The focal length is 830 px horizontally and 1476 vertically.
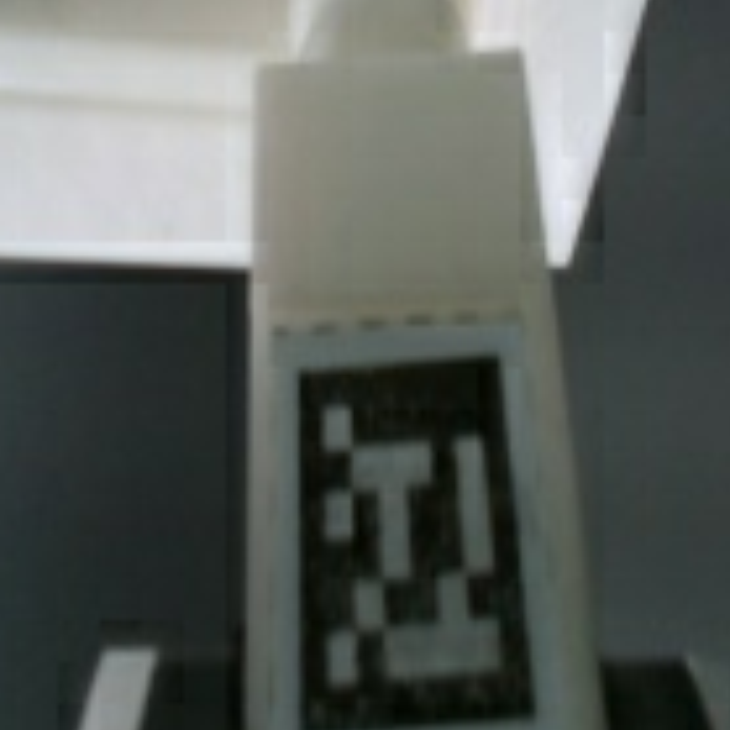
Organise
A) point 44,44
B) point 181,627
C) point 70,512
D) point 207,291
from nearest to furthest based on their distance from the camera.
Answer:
point 44,44 < point 207,291 < point 70,512 < point 181,627

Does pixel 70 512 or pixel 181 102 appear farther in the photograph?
pixel 70 512

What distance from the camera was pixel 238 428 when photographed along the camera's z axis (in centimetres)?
22.1

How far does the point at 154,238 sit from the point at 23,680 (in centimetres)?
16.1

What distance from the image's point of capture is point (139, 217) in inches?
5.60

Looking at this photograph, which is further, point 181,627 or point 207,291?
point 181,627

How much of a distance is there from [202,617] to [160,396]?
0.210 ft

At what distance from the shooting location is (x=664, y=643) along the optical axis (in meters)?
0.296

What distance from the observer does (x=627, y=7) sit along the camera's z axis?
0.132 meters

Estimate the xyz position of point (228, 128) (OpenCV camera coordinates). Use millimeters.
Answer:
(-23, -22, 135)

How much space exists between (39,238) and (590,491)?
165mm

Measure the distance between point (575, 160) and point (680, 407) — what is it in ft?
0.337

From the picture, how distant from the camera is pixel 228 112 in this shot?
0.134m

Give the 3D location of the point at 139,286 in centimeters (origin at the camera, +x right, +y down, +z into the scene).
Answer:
(-5.3, -1.0, 19.3)

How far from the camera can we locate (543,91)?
13.9 cm

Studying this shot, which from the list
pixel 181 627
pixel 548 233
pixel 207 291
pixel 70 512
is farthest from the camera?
pixel 181 627

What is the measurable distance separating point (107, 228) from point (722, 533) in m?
0.204

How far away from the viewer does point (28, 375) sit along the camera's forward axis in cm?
20.3

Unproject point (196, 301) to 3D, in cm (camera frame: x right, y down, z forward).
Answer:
(-4.0, -0.8, 19.7)

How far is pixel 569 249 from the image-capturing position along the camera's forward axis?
15.8 cm

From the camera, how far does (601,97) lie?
0.141 m

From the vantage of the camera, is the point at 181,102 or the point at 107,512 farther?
the point at 107,512

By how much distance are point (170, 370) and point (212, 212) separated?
7.0 centimetres
